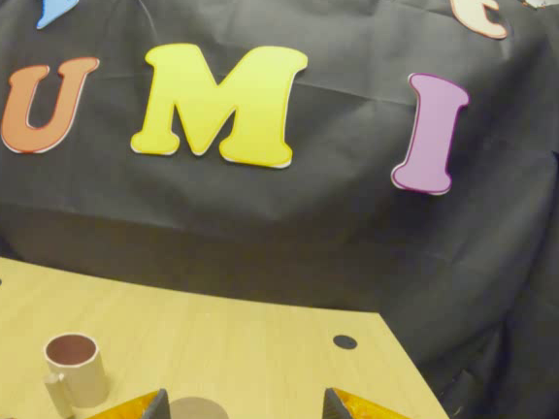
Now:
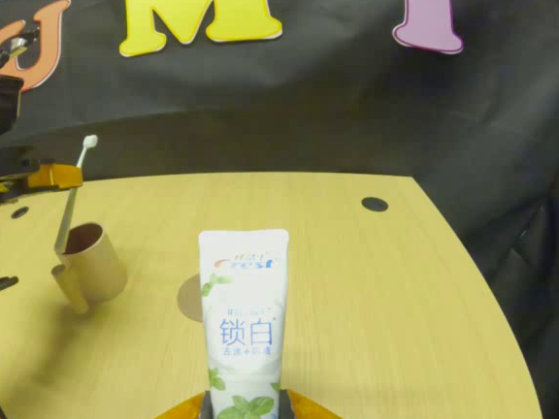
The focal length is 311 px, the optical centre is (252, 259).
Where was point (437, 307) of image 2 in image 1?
out of view
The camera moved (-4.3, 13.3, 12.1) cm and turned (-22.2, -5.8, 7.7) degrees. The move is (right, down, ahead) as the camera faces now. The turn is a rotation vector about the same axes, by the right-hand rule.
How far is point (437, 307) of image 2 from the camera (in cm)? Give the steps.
Same point in image 1: out of view, so can't triangulate
Depth ≈ 36.5 cm
